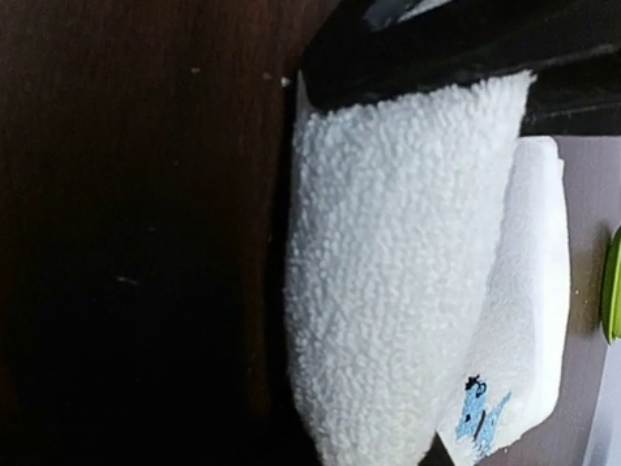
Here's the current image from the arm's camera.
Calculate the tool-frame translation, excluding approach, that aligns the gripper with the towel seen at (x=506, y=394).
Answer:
5.3 cm to the right; 4.4 cm down
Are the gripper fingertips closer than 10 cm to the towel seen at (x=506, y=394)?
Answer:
yep
